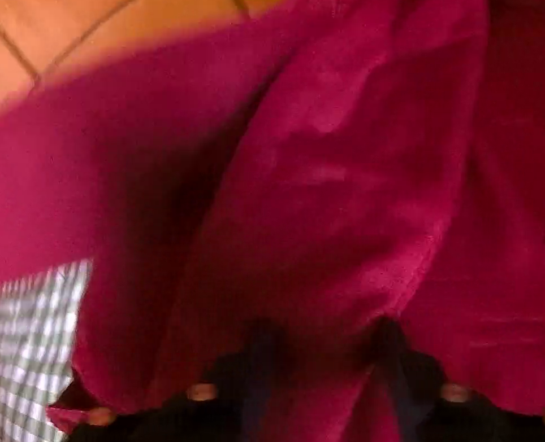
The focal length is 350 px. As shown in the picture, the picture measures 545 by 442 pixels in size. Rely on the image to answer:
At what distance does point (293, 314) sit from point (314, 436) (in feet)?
0.160

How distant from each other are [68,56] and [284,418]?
0.613m

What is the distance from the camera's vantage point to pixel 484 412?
0.201ft

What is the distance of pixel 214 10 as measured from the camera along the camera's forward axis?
40.6 cm

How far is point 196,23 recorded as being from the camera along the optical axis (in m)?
0.425

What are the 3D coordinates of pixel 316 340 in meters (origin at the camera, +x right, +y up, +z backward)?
(0.016, -0.046, -0.129)

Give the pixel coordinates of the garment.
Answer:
[354,176]

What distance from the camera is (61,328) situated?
313 millimetres

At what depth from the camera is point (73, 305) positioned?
320mm

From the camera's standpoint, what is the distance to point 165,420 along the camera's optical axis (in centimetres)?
7.4

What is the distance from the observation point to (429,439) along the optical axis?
6.0 centimetres

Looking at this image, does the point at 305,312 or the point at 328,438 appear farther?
the point at 305,312

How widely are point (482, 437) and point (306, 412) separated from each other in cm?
7.1

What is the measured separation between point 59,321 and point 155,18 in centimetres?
40.6

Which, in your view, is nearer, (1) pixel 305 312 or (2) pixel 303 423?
(2) pixel 303 423

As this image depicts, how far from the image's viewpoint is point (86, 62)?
18.95 inches

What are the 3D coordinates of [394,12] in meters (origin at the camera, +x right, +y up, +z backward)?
(0.089, 0.169, -0.231)
